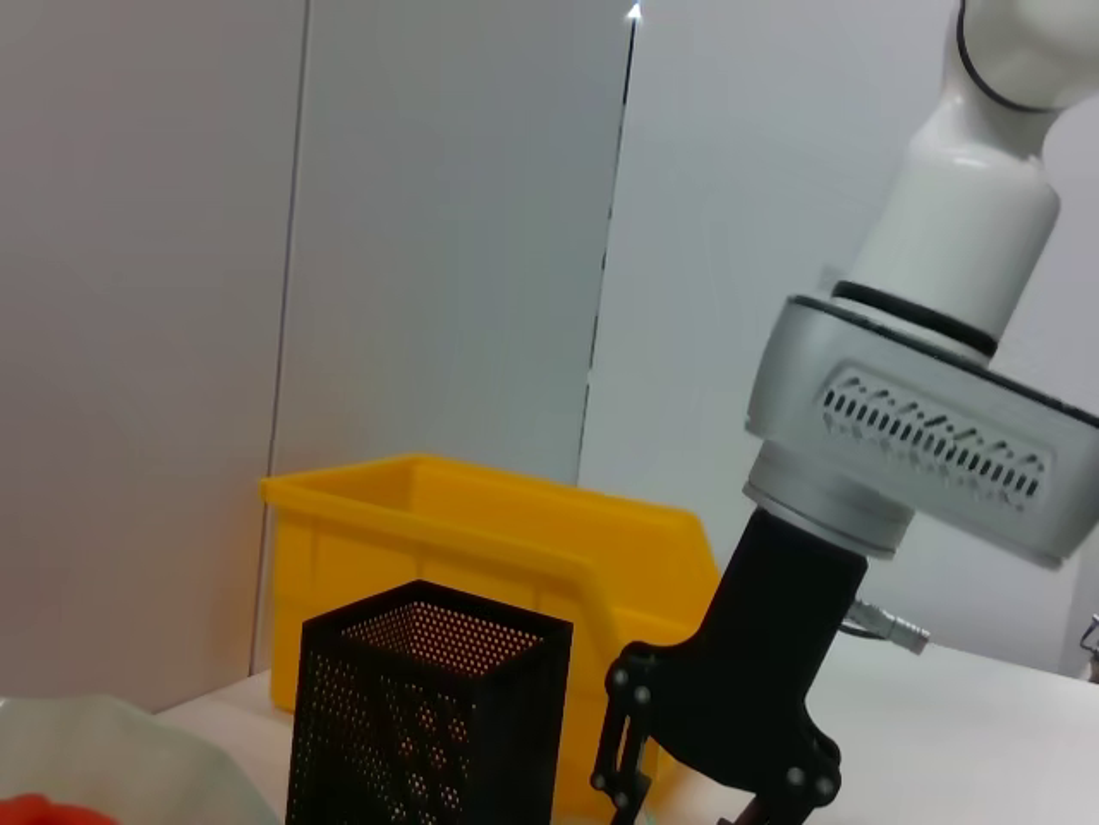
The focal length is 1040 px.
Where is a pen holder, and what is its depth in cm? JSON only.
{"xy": [431, 705], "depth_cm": 33.6}
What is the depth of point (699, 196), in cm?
87.0
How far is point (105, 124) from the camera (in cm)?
44.2
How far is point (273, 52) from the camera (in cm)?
52.1
